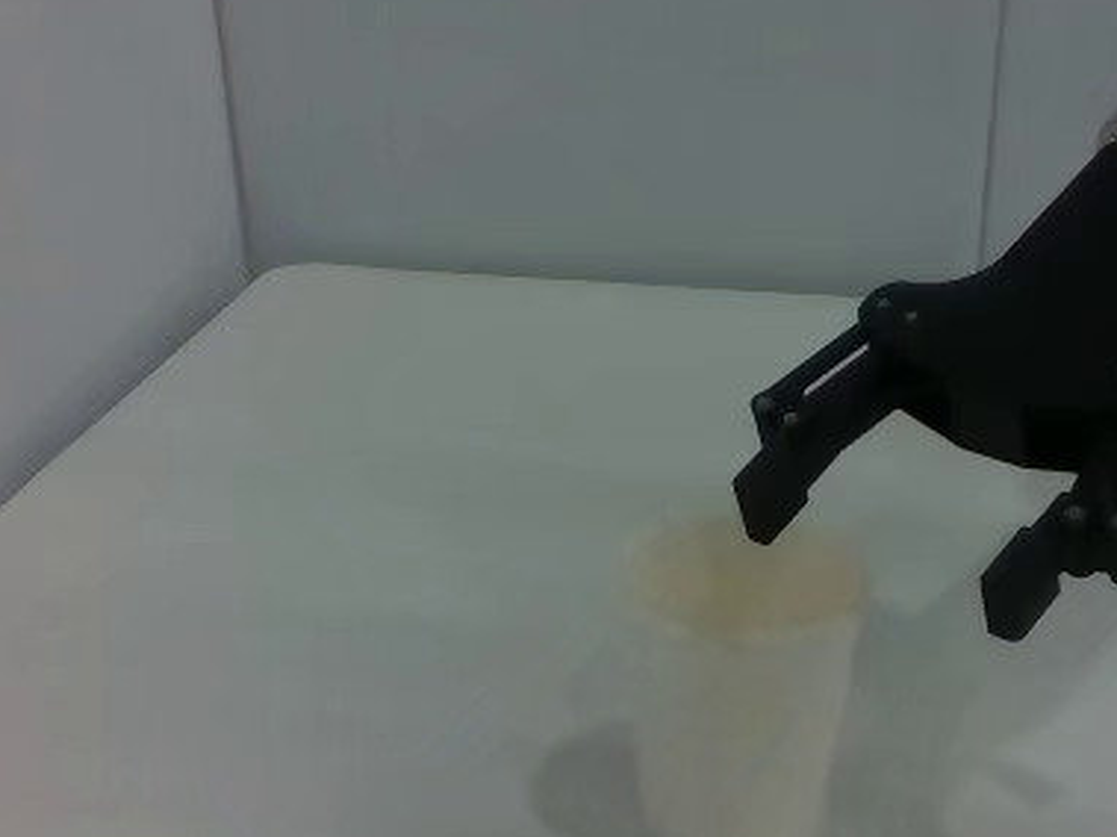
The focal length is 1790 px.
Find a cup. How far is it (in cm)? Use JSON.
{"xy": [744, 697], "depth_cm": 47.1}
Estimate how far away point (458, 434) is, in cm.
77.7
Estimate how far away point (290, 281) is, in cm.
95.2
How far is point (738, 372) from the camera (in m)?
0.845
